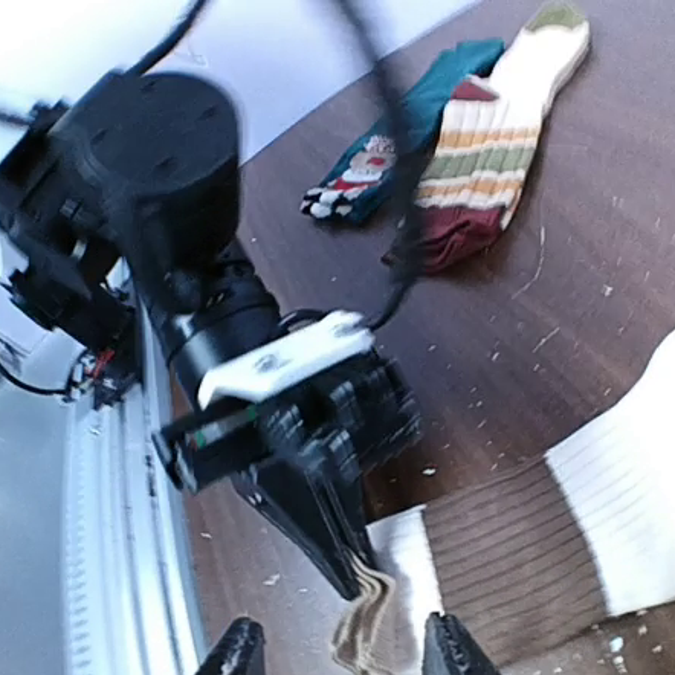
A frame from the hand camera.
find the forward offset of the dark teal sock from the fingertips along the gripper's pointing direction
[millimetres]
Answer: 358 millimeters.
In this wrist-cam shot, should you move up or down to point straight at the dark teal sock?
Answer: Up.
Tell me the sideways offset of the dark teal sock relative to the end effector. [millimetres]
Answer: Right: 13 millimeters.
